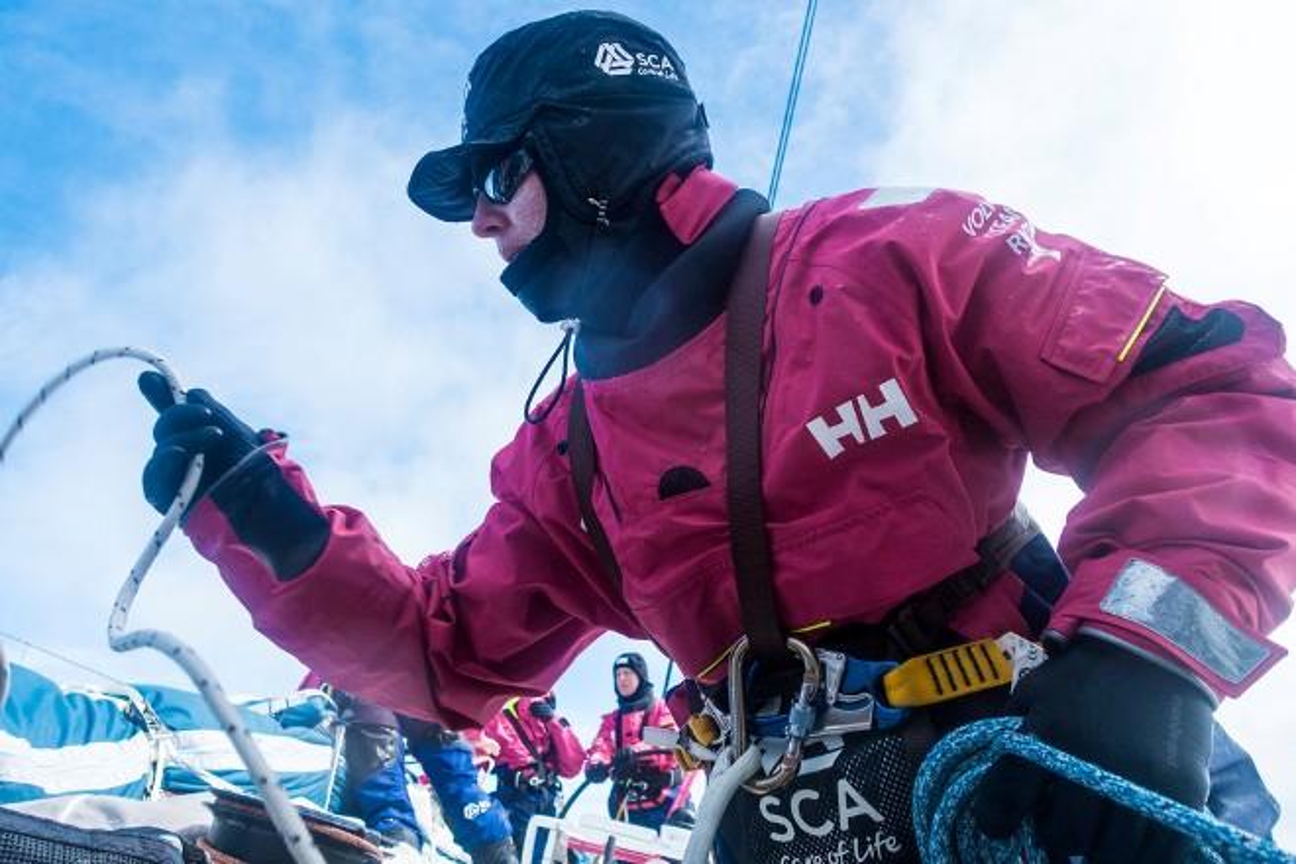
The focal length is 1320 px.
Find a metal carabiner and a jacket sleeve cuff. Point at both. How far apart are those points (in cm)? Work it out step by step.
Metal carabiner: at (794, 715), depth ≈ 98.8 cm
Jacket sleeve cuff: at (1165, 623), depth ≈ 83.3 cm
Offset in the image plane ≈ 23.5 cm
Depth offset = 98.8 − 83.3 = 15.5 cm
Straight-line distance = √(offset in the image plane² + depth offset²) = √(23.5² + 15.5²) = 28.2 cm
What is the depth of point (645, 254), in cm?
123.2
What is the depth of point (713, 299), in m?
1.118
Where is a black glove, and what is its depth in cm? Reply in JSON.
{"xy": [242, 489], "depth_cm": 115.6}
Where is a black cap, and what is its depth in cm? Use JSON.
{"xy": [542, 87], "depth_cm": 129.7}
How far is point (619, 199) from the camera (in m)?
1.250
